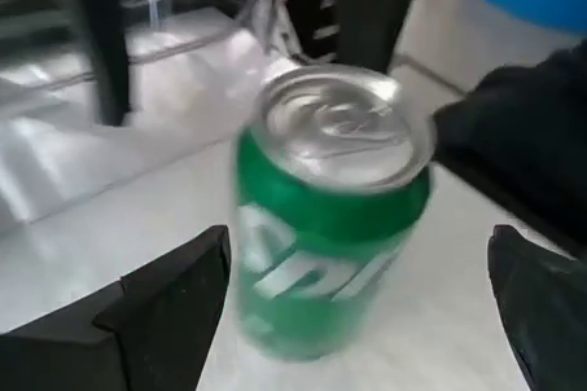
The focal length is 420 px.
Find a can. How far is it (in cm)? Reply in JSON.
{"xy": [328, 210], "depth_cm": 11.0}
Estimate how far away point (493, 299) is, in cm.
23.8
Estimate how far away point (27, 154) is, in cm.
25.4
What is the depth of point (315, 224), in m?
0.111
